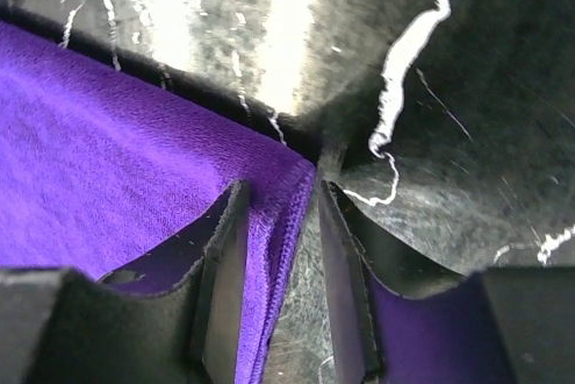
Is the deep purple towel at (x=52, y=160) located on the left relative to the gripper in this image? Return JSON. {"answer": true}
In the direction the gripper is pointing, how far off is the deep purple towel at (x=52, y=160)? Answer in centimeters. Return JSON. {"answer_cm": 4.7}
